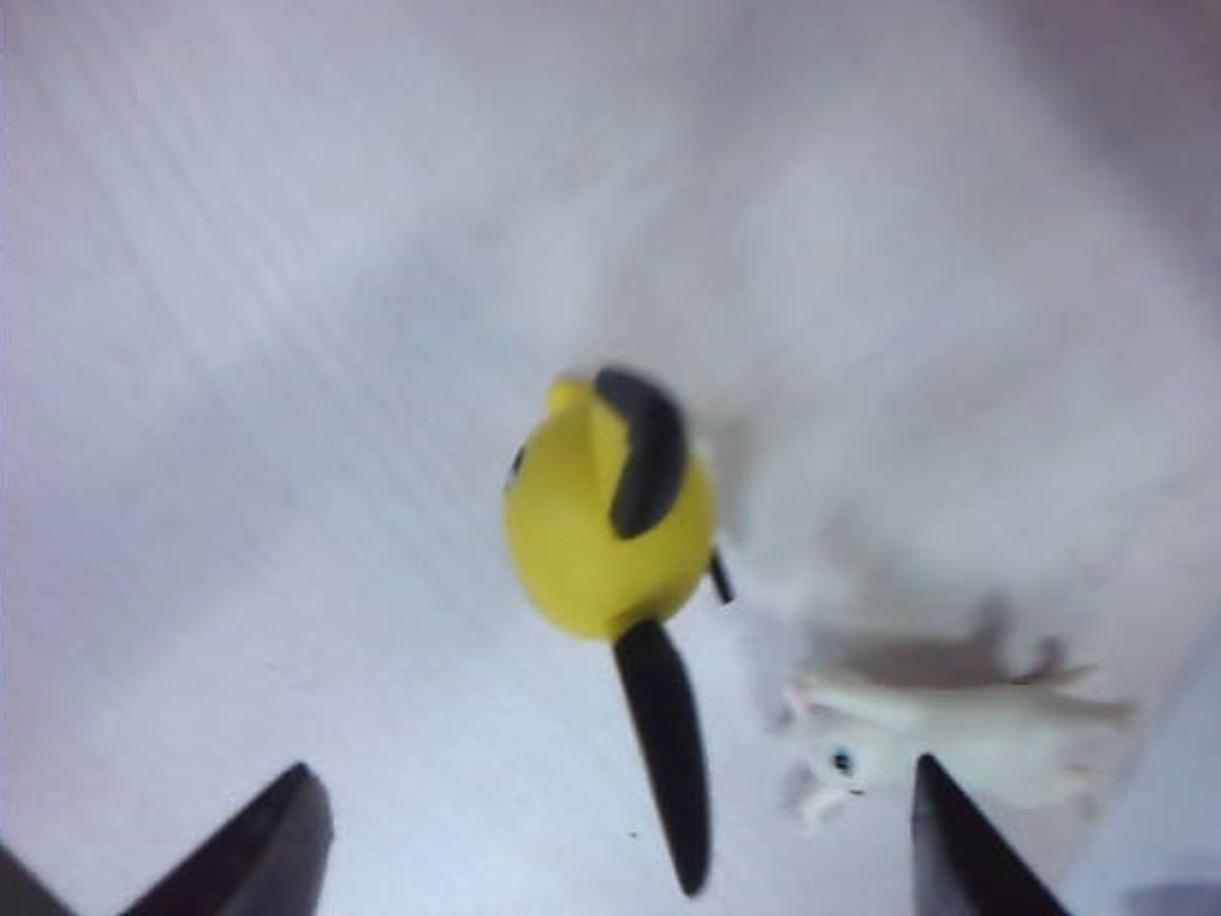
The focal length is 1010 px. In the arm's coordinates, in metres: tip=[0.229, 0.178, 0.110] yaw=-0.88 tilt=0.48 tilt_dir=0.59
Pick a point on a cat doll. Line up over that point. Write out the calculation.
Cat doll: pixel (975, 728)
Going straight down, the gripper lands at: (640, 645)
Error right in the picture ≈ 0.059 m
Error up in the picture ≈ -0.032 m
Picture right, in the arm's axes = (cos(yaw), sin(yaw)) = (cos(-0.88), sin(-0.88)) = (0.637, -0.771)
Picture up, in the arm's axes = (-sin(yaw), cos(yaw)) = (0.771, 0.637)
Move = error right × picture right + error up × picture up = 0.059 × (0.637, -0.771) + (-0.032) × (0.771, 0.637) = (0.013, -0.066) m
Target = tip + move = (0.229, 0.178) + (0.013, -0.066) = (0.242, 0.112) m
Distance to move = √(0.013² + (-0.066)²) = 0.067 m
Lined up already (within 0.02 m)? 0.067 ≥ 0.02, so no
